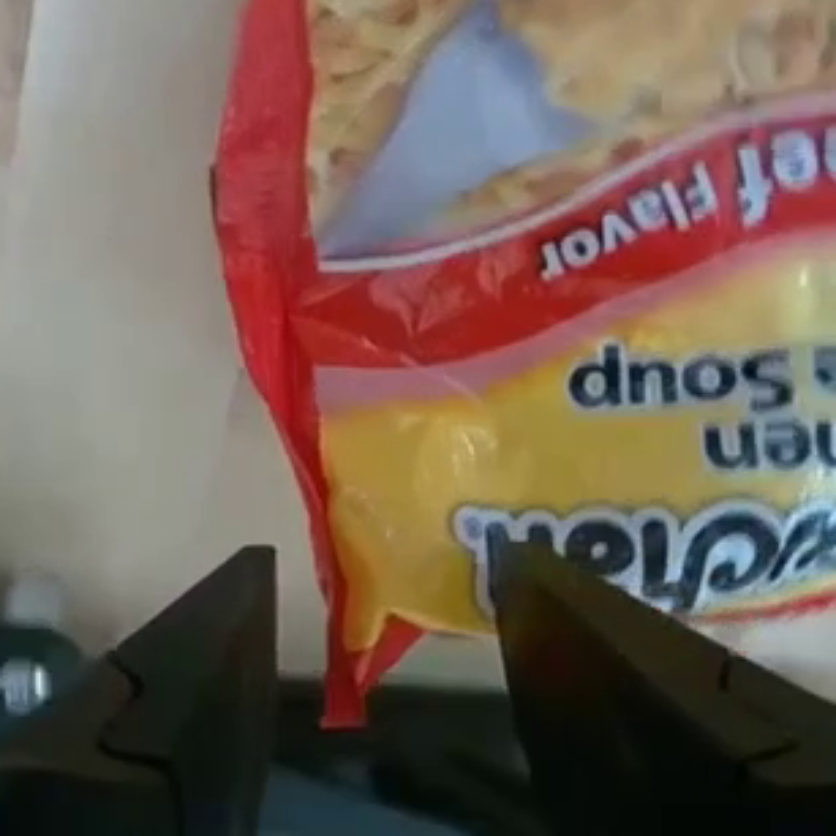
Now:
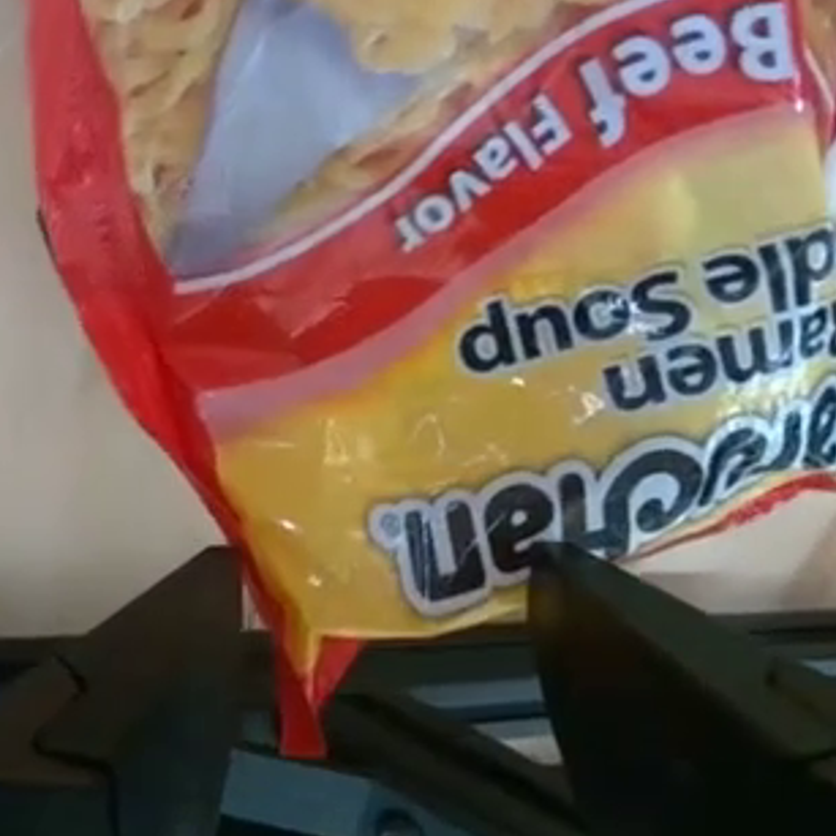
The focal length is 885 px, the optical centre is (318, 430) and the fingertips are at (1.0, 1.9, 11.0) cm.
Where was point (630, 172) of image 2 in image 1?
[764, 253]
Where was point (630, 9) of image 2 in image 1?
[795, 108]
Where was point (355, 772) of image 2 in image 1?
[444, 819]
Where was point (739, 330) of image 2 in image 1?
out of view
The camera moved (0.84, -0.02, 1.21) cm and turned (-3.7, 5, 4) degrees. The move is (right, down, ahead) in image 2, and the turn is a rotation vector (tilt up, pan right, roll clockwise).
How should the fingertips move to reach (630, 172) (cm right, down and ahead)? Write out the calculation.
Match in image 1: (764, 253)
Lens distortion: small
Without the rotation = (764, 253) rotated by (3.7, -5, -4) degrees = (662, 173)
Shift in x = 662 − 630 = 32 px
Pixels from centre = 662 − 318 = 344 px
Depth = (focal length × move right − pixels from centre × move ahead) / shift = (885 × 0.84 − 344 × 1.21) / 32 = (743.4 − 416.24) / 32 = 327.16 / 32 = 10.2 cm
Right of the camera = (x − centre x) × depth / focal length = (630 − 318) × 10.2 / 885 = 3.6 cm
Down from the camera = (y − centre y) × depth / focal length = (172 − 430) × 10.2 / 885 = -3.0 cm
From the fingertips = (right, down, depth) − fingertips = (3.6, -3.0, 10.2) − (1.0, 1.9, 11.0) = (2.6, -4.9, -0.8) cm
If I closed now, would that point be between the fingertips? no
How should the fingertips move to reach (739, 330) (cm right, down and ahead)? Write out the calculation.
Match in image 1: out of view, so can't triangulate
Depth ≈ 10.3 cm
Right of the camera = (x − centre x) × depth / focal length = (739 − 318) × 10.3 / 885 = 4.9 cm
Down from the camera = (y − centre y) × depth / focal length = (330 − 430) × 10.3 / 885 = -1.2 cm
From the fingertips = (right, down, depth) − fingertips = (4.9, -1.2, 10.3) − (1.0, 1.9, 11.0) = (3.9, -3.1, -0.7) cm
If I closed now, would that point be between the fingertips? no
